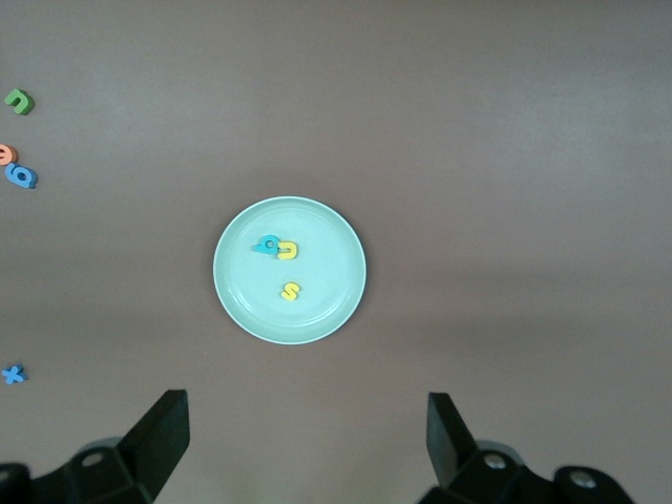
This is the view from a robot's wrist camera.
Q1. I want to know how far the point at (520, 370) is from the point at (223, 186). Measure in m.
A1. 0.494 m

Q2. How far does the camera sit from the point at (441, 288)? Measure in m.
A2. 0.564 m

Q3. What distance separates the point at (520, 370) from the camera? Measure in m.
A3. 0.591 m

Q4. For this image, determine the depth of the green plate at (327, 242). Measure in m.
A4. 0.541 m

